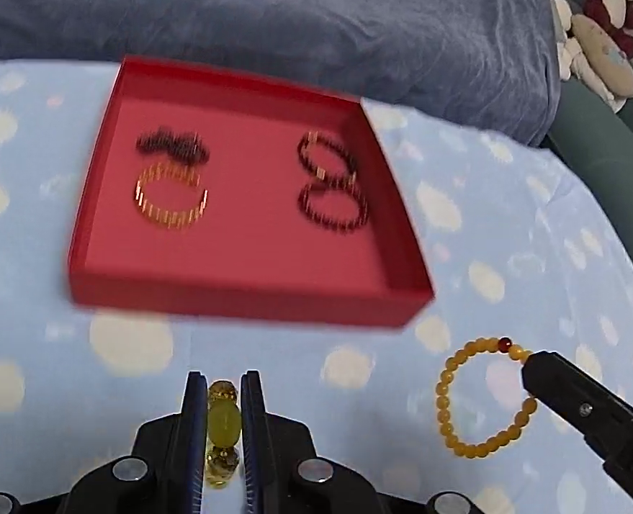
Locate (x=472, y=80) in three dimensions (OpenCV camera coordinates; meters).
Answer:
(0.423, -0.450, 1.041)

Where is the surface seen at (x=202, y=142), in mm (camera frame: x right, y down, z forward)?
(-102, -106, 388)

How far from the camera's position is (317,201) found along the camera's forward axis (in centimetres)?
39.4

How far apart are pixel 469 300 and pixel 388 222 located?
0.107 m

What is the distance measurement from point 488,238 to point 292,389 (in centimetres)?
29.7

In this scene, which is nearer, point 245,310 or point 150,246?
point 245,310

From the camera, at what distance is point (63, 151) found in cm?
32.5

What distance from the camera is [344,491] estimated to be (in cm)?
6.9

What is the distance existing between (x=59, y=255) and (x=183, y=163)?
0.138 m

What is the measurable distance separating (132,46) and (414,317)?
2.459ft

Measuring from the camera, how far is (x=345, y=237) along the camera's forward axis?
37.9 cm

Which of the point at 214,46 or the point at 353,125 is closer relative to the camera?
the point at 353,125

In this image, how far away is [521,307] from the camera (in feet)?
1.373

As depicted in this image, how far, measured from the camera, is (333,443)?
265 millimetres

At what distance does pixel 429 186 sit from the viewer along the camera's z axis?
47.8 centimetres

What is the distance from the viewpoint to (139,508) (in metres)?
0.063

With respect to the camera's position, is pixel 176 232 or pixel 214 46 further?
pixel 214 46

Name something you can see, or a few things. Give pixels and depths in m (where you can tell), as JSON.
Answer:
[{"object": "yellow-green bead bracelet", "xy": [222, 428]}, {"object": "red tray", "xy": [243, 299], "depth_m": 0.265}]
